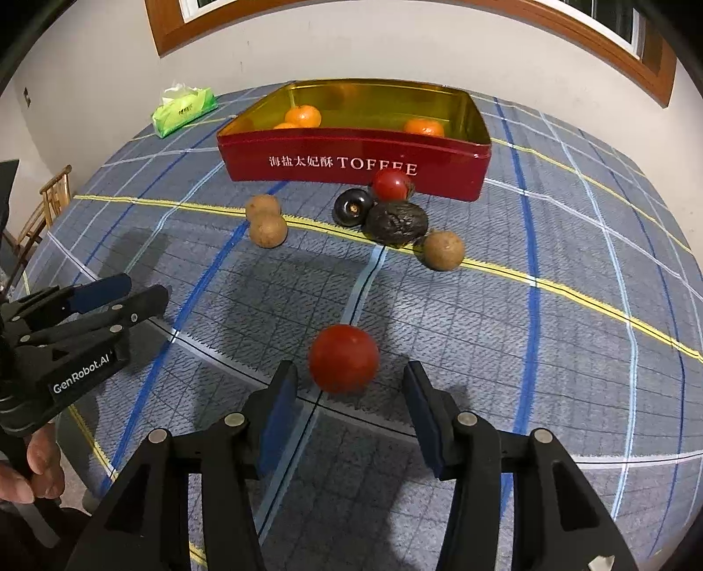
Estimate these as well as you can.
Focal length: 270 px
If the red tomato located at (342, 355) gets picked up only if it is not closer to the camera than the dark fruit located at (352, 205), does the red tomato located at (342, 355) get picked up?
no
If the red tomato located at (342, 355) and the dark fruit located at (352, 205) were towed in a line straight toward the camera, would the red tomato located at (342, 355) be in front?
yes
